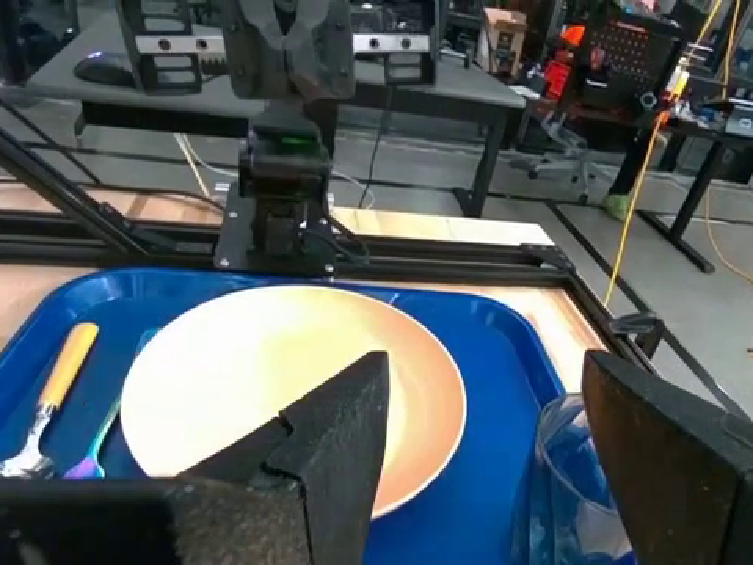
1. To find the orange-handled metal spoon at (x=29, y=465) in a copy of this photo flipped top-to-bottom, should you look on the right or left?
left
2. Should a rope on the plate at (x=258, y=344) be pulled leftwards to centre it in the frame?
no
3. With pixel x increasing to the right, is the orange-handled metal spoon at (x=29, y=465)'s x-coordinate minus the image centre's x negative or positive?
negative
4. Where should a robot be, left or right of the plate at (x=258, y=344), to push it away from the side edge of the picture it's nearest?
left
